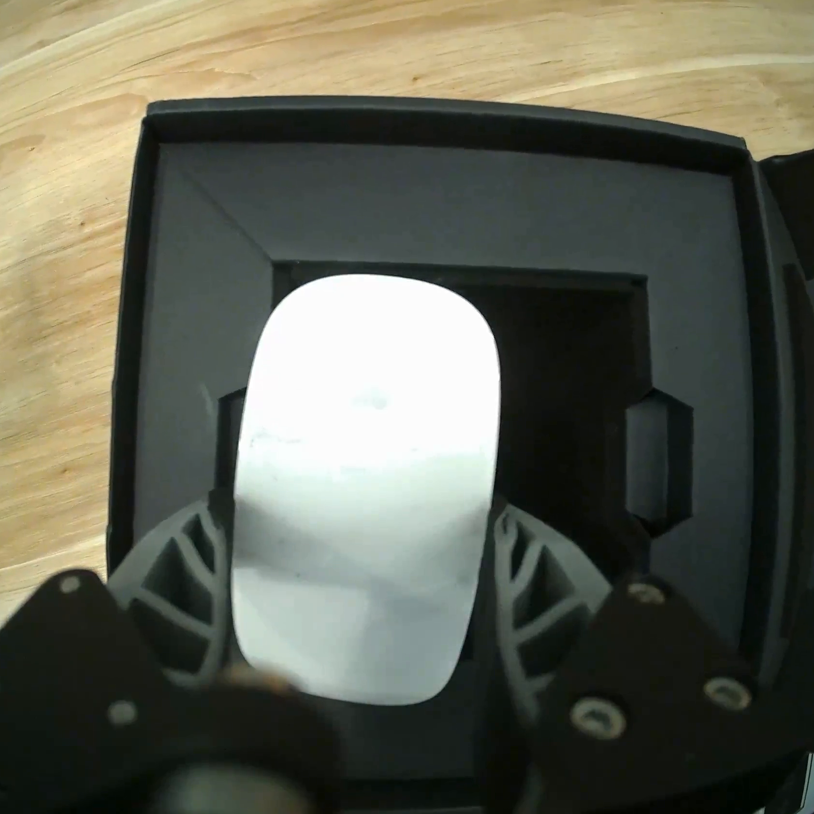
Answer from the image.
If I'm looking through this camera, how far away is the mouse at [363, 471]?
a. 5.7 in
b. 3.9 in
b. 3.9 in
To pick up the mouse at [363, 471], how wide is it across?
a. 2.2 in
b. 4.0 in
a. 2.2 in
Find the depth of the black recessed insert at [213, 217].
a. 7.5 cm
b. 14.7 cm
b. 14.7 cm
